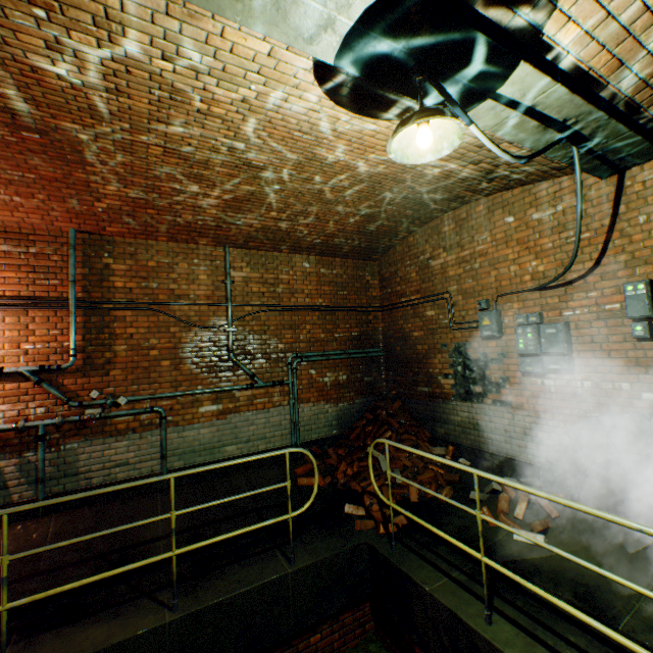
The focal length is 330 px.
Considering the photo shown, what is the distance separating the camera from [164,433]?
5184mm

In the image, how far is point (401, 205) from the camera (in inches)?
212

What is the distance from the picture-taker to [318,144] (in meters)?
3.56

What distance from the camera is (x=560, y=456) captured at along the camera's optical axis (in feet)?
13.6

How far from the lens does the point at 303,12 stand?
5.74 ft

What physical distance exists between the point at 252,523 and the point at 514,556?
3246 mm

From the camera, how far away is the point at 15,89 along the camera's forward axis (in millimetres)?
2680

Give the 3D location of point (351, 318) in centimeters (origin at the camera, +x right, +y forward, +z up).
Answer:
(55, 721, 17)

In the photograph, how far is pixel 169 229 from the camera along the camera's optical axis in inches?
206

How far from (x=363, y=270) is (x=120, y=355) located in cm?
502

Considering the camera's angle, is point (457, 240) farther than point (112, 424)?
Yes

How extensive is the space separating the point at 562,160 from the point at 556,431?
10.9 ft

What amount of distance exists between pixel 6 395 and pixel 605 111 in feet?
24.2

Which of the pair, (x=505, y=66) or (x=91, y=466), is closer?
(x=505, y=66)

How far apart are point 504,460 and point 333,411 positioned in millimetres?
3169

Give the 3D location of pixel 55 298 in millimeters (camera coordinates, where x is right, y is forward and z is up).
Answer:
(-3938, 4746, 408)

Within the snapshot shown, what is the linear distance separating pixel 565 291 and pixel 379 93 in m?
3.43

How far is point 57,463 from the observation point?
15.1ft

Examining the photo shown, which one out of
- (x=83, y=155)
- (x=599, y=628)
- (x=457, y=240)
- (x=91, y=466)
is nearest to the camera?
(x=599, y=628)

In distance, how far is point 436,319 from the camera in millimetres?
6117

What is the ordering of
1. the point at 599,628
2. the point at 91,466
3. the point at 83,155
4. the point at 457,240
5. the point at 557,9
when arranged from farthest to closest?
the point at 457,240 → the point at 91,466 → the point at 83,155 → the point at 599,628 → the point at 557,9

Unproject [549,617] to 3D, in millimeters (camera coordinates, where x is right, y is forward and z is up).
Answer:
(1975, 2893, -2581)

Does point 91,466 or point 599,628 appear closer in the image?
point 599,628
